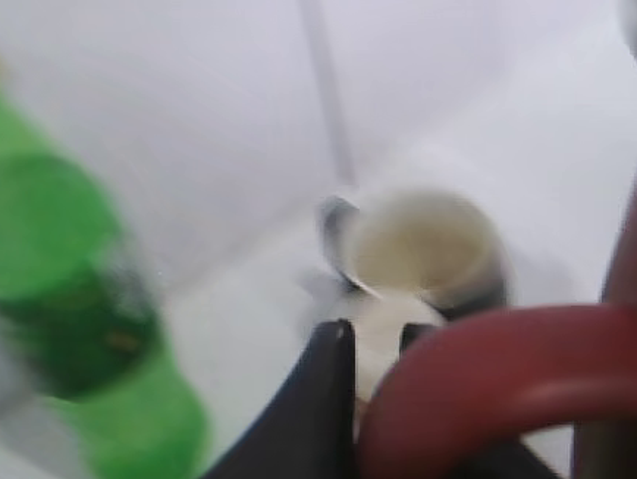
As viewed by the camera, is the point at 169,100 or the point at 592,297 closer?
the point at 169,100

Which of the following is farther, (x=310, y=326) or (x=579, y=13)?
(x=579, y=13)

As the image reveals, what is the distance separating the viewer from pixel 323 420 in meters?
0.088

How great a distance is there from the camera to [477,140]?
0.600 meters

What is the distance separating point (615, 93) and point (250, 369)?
0.412m

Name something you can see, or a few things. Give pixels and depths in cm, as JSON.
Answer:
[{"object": "green bottle", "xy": [53, 260], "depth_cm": 28.1}]

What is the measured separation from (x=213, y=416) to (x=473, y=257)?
173mm

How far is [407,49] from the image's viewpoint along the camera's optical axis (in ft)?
1.694

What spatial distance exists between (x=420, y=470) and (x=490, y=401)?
0.010 meters

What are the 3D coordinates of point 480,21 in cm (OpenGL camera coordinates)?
(13.0, 17.5, -56.2)

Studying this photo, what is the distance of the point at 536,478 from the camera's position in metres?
0.075

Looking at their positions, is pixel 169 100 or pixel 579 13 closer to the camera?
pixel 169 100

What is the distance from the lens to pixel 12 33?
33.1 cm

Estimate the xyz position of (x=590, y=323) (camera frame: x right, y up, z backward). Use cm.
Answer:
(3.0, -0.9, -7.9)

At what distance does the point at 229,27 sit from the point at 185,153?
0.076m

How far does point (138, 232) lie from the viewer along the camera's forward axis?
0.433 meters

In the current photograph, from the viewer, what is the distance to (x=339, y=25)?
459 millimetres

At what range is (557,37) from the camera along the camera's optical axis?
0.651 meters
